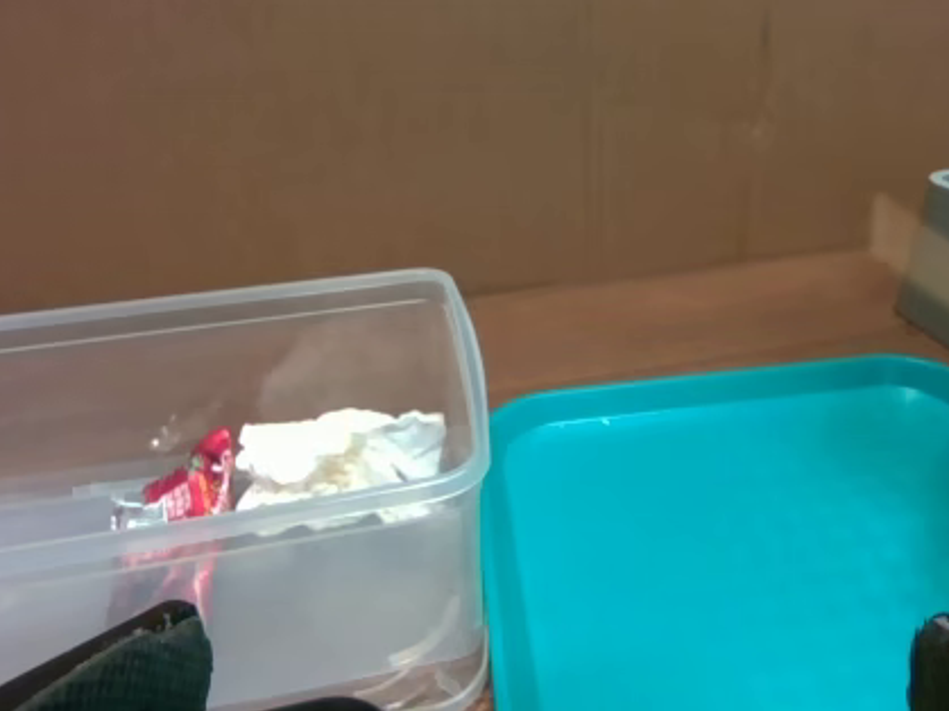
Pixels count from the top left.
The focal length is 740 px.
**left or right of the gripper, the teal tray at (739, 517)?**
Right

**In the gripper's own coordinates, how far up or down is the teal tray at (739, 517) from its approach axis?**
14.8 cm down

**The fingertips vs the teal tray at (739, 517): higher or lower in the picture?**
Lower

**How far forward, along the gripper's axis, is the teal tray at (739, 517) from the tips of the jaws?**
Around 22.7 cm

